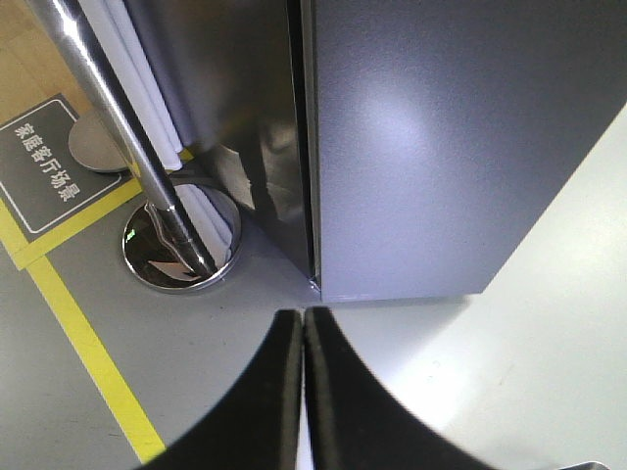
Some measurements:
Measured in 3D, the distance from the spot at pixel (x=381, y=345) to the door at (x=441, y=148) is 24.0 inches.
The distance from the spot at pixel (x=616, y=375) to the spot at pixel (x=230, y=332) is 32.7 inches.
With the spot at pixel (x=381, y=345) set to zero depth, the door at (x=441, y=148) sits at -18.9 inches.
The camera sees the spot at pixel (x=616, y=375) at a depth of 39.8 inches.
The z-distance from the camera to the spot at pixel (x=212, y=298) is 45.9 inches.
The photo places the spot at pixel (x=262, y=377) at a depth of 3.3 inches.
